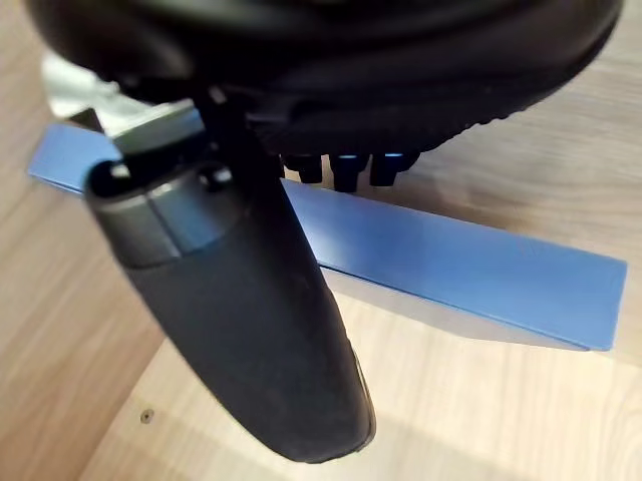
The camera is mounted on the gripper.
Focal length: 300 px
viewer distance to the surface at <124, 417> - 12.9 in
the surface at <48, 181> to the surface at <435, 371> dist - 13.0 in
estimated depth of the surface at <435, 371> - 11.5 in
